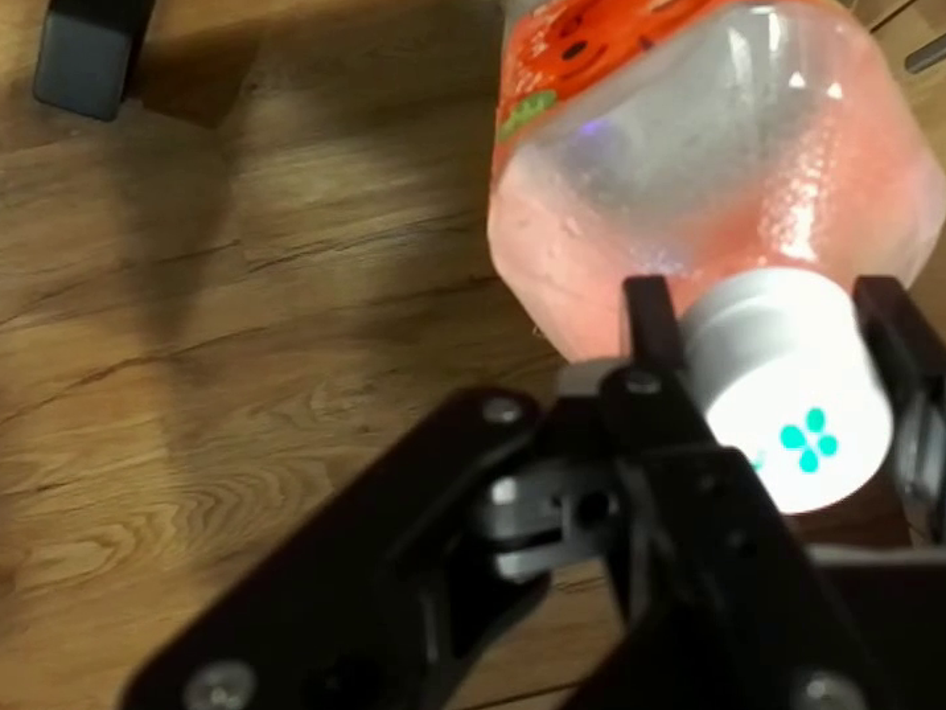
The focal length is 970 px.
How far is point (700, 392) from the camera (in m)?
0.149
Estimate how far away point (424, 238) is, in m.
0.971
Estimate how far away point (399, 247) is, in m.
0.970
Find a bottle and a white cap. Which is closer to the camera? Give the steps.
Bottle: pixel (714, 161), depth ≈ 18.8 cm
White cap: pixel (784, 382), depth ≈ 14.7 cm
Comparison: 14.7 < 18.8
Closer: white cap
